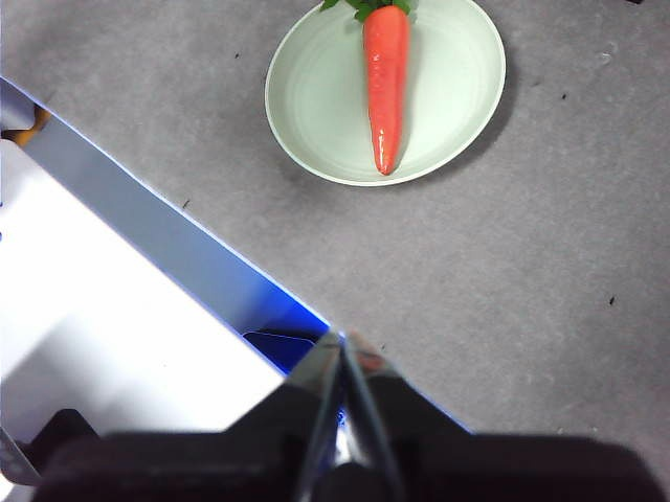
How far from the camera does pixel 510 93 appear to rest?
386mm

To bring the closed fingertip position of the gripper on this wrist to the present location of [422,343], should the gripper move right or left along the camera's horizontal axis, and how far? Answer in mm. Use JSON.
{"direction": "right", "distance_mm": 58}

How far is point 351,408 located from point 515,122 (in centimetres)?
33.2

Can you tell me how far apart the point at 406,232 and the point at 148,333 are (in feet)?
0.753

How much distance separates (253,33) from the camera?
46.2 cm

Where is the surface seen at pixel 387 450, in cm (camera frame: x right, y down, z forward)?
(0.7, 3.2, 7.5)

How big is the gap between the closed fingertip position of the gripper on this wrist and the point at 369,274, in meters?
0.235

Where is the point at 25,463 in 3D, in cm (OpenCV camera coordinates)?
(-22.1, 15.0, 32.7)

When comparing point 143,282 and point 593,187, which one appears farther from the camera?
point 143,282

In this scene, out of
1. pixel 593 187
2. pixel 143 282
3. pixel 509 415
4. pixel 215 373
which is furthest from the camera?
pixel 143 282

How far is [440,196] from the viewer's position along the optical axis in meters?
0.374

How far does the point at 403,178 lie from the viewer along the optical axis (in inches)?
14.36

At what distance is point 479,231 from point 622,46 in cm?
19.0

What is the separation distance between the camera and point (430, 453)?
0.181 feet

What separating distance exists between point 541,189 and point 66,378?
0.414 meters

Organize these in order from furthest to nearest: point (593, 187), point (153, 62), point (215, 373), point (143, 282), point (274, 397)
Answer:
1. point (153, 62)
2. point (143, 282)
3. point (215, 373)
4. point (593, 187)
5. point (274, 397)

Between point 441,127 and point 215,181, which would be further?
point 215,181

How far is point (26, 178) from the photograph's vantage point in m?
0.484

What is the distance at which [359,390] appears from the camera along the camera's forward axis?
9.6 centimetres

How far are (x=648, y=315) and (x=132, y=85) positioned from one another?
491 millimetres

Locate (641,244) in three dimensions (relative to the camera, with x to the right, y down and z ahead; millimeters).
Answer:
(207, -4, 330)

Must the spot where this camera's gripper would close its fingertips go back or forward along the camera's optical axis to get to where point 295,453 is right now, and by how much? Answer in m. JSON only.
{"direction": "back", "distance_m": 0.066}

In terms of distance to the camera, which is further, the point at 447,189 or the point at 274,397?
the point at 447,189

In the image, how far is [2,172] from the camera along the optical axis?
49.6cm

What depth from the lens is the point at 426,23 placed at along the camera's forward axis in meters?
0.421

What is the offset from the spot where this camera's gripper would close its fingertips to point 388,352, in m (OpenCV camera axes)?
(0.034, 0.050, 0.213)

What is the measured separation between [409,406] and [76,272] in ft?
1.393
